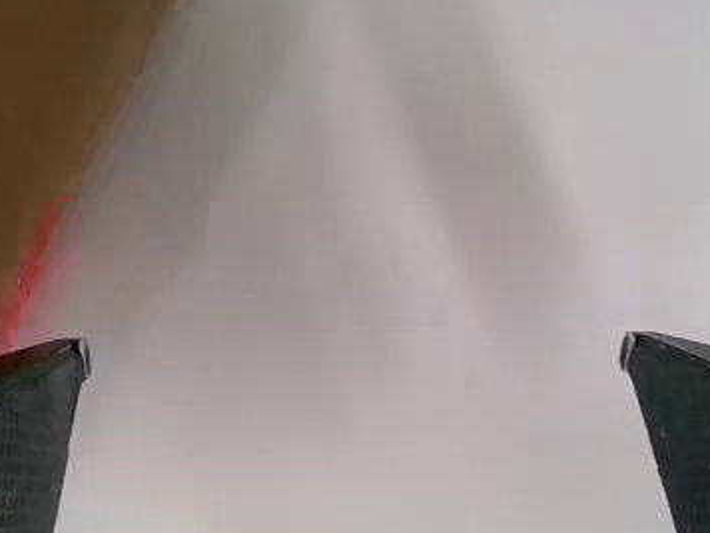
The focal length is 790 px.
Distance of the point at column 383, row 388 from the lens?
Roughly 0.154 meters
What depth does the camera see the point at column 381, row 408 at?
Roughly 0.154 meters
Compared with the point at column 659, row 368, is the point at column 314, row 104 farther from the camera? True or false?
True
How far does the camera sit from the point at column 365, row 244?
Roughly 0.157 meters
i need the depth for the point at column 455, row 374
Roughly 0.151 meters
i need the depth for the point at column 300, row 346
Roughly 0.157 meters
